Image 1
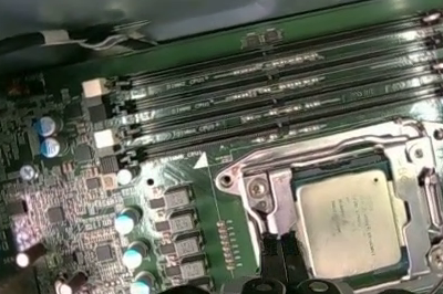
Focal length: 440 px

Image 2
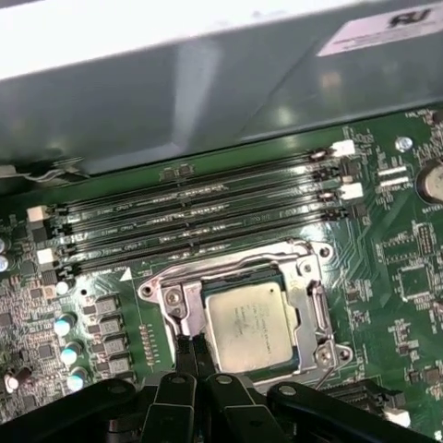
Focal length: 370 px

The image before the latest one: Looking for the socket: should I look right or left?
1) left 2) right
2)
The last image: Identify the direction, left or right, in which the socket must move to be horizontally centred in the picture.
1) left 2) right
1)
